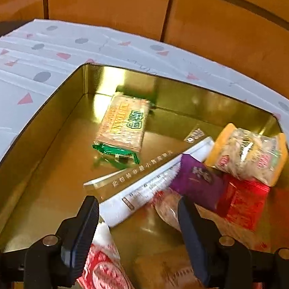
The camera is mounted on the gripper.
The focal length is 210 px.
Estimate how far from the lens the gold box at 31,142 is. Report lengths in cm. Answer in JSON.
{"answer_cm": 18.5}
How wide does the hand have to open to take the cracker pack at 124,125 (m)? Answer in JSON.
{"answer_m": 0.048}
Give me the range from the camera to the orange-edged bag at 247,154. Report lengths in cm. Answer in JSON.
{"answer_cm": 21.5}
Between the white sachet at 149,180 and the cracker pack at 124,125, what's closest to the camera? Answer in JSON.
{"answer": "white sachet"}
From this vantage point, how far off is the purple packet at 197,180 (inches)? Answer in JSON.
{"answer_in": 7.3}
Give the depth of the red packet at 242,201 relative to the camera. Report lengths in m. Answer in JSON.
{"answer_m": 0.194}
